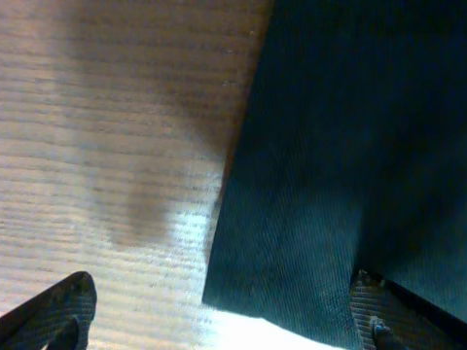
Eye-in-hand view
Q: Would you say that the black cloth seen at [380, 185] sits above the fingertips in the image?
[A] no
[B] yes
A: [B] yes
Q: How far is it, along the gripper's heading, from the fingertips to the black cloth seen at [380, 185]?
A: 8 mm.
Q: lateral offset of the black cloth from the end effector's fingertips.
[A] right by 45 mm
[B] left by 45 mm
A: [A] right by 45 mm
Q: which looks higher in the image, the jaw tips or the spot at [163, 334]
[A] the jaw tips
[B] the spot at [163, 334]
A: [A] the jaw tips
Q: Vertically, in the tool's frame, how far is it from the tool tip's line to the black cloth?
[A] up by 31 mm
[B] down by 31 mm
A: [A] up by 31 mm
